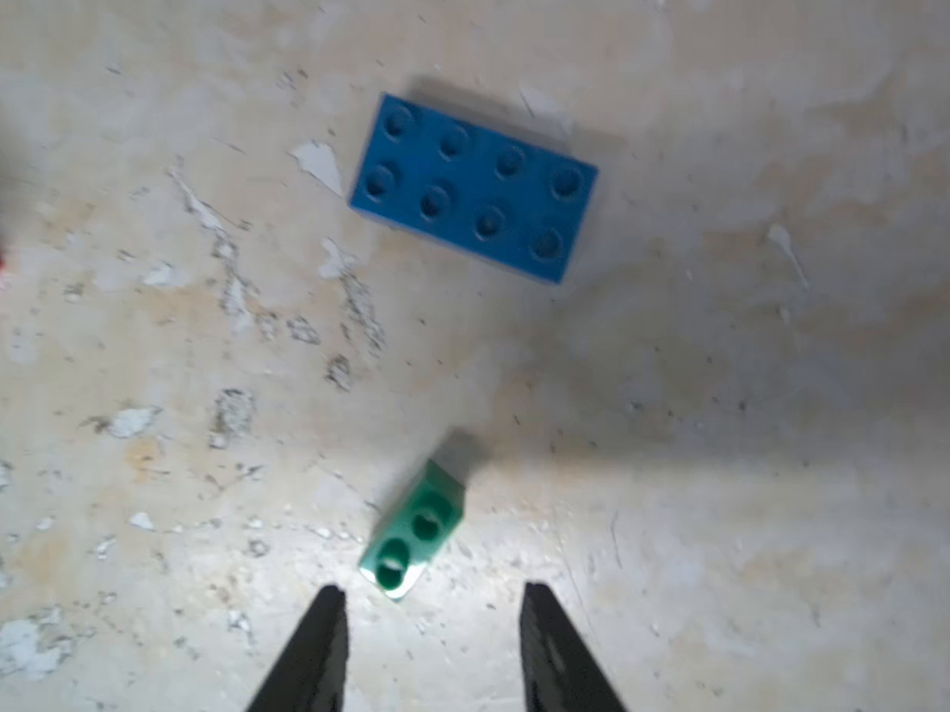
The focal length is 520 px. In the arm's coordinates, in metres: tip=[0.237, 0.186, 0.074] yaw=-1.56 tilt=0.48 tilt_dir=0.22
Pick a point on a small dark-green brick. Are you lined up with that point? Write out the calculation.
Small dark-green brick: pixel (410, 529)
Spot straight below the gripper: (440, 515)
Offset right in the image ≈ -0.008 m
Offset up in the image ≈ -0.004 m
Image right, in the arm's axes = (cos(yaw), sin(yaw)) = (cos(-1.56), sin(-1.56)) = (0.011, -1.000)
Image up, in the arm's axes = (-sin(yaw), cos(yaw)) = (1.000, 0.011)
Move = offset right × image right + offset up × image up = -0.008 × (0.011, -1.000) + (-0.004) × (1.000, 0.011) = (-0.004, 0.008) m
New position = tip + move = (0.237, 0.186) + (-0.004, 0.008) = (0.233, 0.194) m
Distance to move = √((-0.004)² + 0.008²) = 0.009 m
Lined up (within 0.02 m)? 0.009 < 0.02, so yes
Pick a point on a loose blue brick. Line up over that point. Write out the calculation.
Loose blue brick: pixel (471, 185)
Spot straight below the gripper: (440, 515)
Offset right in the image ≈ 0.009 m
Offset up in the image ≈ 0.084 m
Image right, in the arm's axes = (cos(yaw), sin(yaw)) = (cos(-1.56), sin(-1.56)) = (0.011, -1.000)
Image up, in the arm's axes = (-sin(yaw), cos(yaw)) = (1.000, 0.011)
Move = offset right × image right + offset up × image up = 0.009 × (0.011, -1.000) + 0.084 × (1.000, 0.011) = (0.084, -0.008) m
New position = tip + move = (0.237, 0.186) + (0.084, -0.008) = (0.321, 0.178) m
Distance to move = √(0.084² + (-0.008)²) = 0.084 m
Already lined up (within 0.02 m)? 0.084 ≥ 0.02, so no
